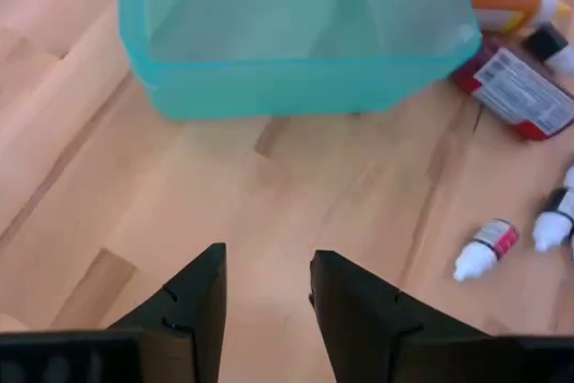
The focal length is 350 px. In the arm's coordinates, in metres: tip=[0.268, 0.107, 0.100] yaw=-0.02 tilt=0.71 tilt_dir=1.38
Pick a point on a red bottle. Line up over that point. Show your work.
Red bottle: at (512, 86)
Spot straight below the gripper: (235, 290)
Error right in the image ≈ 0.180 m
Error up in the image ≈ 0.131 m
Image right, in the arm's axes = (cos(yaw), sin(yaw)) = (cos(-0.02), sin(-0.02)) = (1.000, -0.020)
Image up, in the arm's axes = (-sin(yaw), cos(yaw)) = (0.020, 1.000)
Move = error right × image right + error up × image up = 0.180 × (1.000, -0.020) + 0.131 × (0.020, 1.000) = (0.183, 0.127) m
New position = tip + move = (0.268, 0.107) + (0.183, 0.127) = (0.451, 0.234) m
Distance to move = √(0.183² + 0.127²) = 0.223 m
Lined up before the move (within 0.02 m)? 0.223 ≥ 0.02, so no
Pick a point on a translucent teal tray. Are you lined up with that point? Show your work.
Translucent teal tray: at (267, 79)
Spot straight below the gripper: (235, 290)
Error right in the image ≈ 0.010 m
Error up in the image ≈ 0.102 m
Image right, in the arm's axes = (cos(yaw), sin(yaw)) = (cos(-0.02), sin(-0.02)) = (1.000, -0.020)
Image up, in the arm's axes = (-sin(yaw), cos(yaw)) = (0.020, 1.000)
Move = error right × image right + error up × image up = 0.010 × (1.000, -0.020) + 0.102 × (0.020, 1.000) = (0.012, 0.102) m
New position = tip + move = (0.268, 0.107) + (0.012, 0.102) = (0.280, 0.209) m
Distance to move = √(0.012² + 0.102²) = 0.103 m
Lined up (within 0.02 m)? 0.103 ≥ 0.02, so no
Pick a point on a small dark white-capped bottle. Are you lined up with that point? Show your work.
Small dark white-capped bottle: at (495, 238)
Spot straight below the gripper: (235, 290)
Error right in the image ≈ 0.157 m
Error up in the image ≈ 0.030 m
Image right, in the arm's axes = (cos(yaw), sin(yaw)) = (cos(-0.02), sin(-0.02)) = (1.000, -0.020)
Image up, in the arm's axes = (-sin(yaw), cos(yaw)) = (0.020, 1.000)
Move = error right × image right + error up × image up = 0.157 × (1.000, -0.020) + 0.030 × (0.020, 1.000) = (0.158, 0.027) m
New position = tip + move = (0.268, 0.107) + (0.158, 0.027) = (0.426, 0.134) m
Distance to move = √(0.158² + 0.027²) = 0.160 m
Lined up (within 0.02 m)? 0.160 ≥ 0.02, so no
